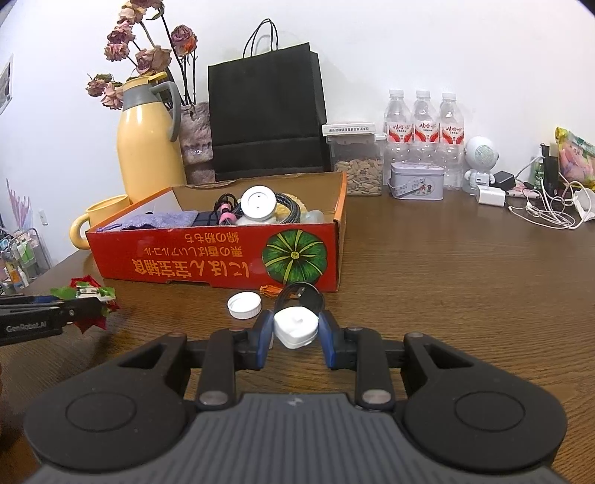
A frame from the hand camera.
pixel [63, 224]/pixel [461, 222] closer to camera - Pixel [461, 222].
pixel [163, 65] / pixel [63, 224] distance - 112.8 centimeters.
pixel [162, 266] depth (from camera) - 28.2 centimeters.
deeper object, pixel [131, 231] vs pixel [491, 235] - Pixel [491, 235].
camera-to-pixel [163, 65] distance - 45.6 centimeters.
